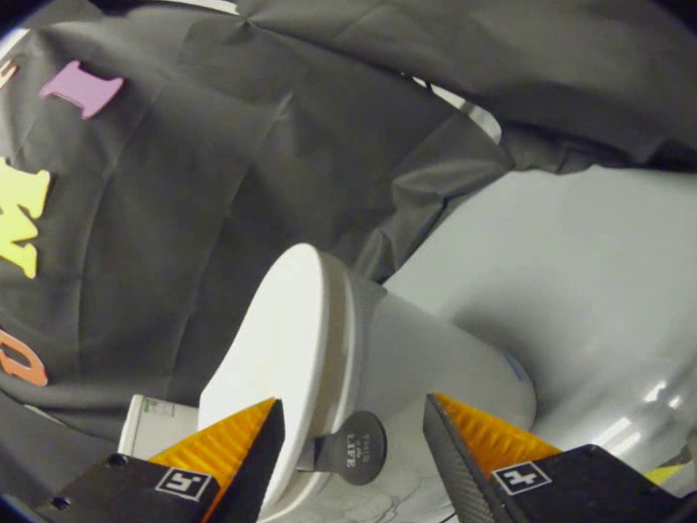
Prompt: Find the depth of the point at (x=251, y=153). Measure in cm. Return JSON.
Response: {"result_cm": 84.8}

Prompt: What's the depth to the point at (x=397, y=81)? Measure in cm. Return JSON.
Response: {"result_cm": 73.4}

Prompt: Work out how far the point at (x=186, y=191) is from the camera's viewpoint. Measure in cm. Return JSON.
Response: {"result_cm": 81.5}

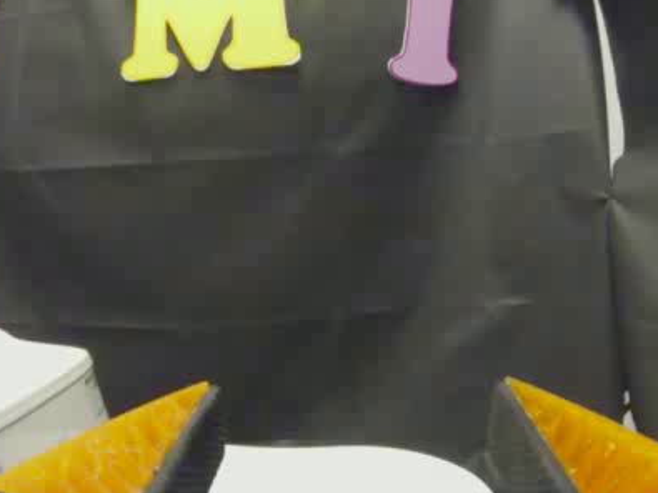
Prompt: Find the depth of the point at (x=382, y=315). Measure in cm. Return JSON.
Response: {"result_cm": 119.1}

Prompt: What's the depth to the point at (x=314, y=105)? Measure in cm. Return JSON.
Response: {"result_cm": 109.2}

Prompt: Work out how far the point at (x=102, y=217) is from the camera's viewpoint. Measure in cm. Return JSON.
Response: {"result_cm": 112.4}

